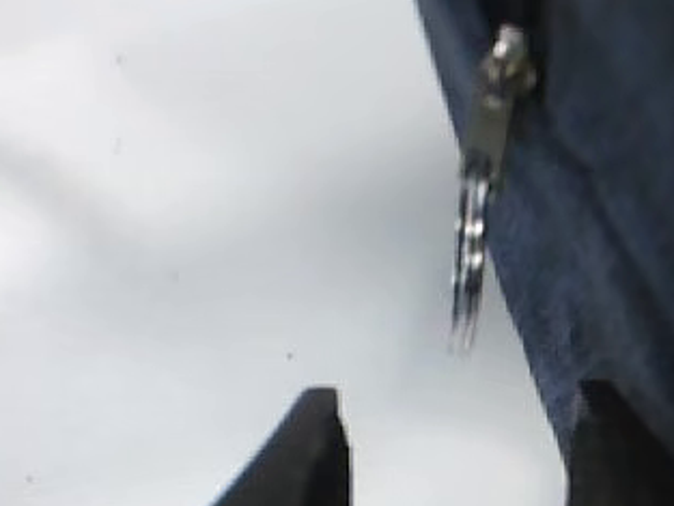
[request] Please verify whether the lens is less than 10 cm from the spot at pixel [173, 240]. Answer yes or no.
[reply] no
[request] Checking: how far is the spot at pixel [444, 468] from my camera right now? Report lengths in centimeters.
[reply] 19.3 cm
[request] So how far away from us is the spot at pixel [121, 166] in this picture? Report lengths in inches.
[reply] 9.5 in
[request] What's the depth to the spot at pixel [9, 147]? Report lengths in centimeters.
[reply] 25.0 cm
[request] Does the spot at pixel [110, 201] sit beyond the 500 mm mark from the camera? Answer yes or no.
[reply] no
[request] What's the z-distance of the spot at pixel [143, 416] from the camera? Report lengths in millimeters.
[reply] 211 mm
